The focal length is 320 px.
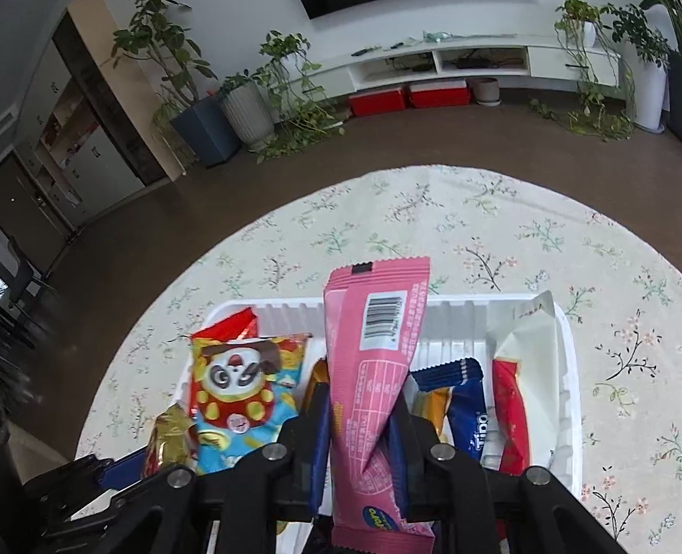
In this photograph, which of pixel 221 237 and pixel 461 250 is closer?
pixel 461 250

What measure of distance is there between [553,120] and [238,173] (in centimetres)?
179.4

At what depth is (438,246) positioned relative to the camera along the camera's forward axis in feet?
0.79

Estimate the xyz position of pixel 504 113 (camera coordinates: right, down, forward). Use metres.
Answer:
(0.826, -0.880, 1.344)

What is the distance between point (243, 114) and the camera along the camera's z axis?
172.1cm

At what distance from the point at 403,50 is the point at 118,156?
2.53 metres

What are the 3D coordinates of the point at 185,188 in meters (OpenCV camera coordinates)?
(-1.145, -0.676, 2.097)

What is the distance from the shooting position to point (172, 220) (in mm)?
1791

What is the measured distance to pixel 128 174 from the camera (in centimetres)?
243.7

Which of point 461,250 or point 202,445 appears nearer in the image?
point 202,445

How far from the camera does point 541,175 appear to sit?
0.96 meters

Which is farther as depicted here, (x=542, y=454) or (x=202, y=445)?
(x=202, y=445)

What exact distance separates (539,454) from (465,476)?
0.07 metres

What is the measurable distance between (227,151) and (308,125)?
68.9cm

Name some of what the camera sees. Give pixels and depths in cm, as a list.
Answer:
- long pink snack bar (373,382): 10.4 cm

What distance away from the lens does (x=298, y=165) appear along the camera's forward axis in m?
1.57

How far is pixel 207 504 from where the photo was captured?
5.9 cm

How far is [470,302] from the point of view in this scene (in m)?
0.17
